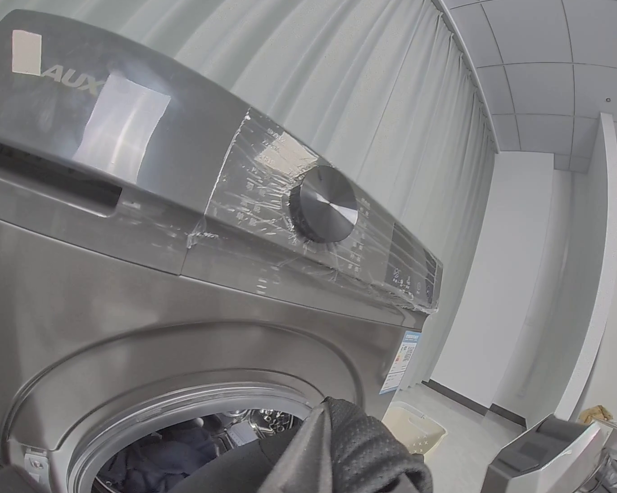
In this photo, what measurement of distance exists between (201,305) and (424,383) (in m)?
2.774

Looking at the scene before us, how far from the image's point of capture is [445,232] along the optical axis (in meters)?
1.636

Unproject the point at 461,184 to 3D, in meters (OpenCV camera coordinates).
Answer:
(1.251, -0.554, 1.703)

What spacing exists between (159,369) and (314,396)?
17.0cm

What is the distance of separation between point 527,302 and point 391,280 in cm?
248.1

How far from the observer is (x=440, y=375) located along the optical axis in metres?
1.994

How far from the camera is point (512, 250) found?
6.263ft

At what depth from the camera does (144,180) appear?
0.111 meters

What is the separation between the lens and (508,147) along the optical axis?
7.272 feet

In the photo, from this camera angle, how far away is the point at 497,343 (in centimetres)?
171.5

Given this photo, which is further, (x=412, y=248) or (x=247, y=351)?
(x=412, y=248)

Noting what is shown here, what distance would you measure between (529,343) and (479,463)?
145.1 cm

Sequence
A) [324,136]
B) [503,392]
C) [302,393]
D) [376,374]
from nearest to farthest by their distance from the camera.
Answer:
[302,393], [376,374], [324,136], [503,392]

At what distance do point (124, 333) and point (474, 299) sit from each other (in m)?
2.694

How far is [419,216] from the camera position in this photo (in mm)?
1361

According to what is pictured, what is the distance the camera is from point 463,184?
1.725 m

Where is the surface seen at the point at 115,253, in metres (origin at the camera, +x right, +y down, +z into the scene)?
(-0.108, 0.001, 0.112)

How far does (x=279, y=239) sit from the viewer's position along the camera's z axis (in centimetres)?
16.5

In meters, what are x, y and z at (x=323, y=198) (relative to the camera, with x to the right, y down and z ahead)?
(0.011, -0.036, 0.175)

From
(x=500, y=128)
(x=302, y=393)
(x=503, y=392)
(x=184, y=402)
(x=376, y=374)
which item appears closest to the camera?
(x=184, y=402)

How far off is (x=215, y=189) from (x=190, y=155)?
0.025 m

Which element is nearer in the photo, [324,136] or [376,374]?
[376,374]

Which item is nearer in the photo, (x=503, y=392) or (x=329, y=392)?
(x=329, y=392)
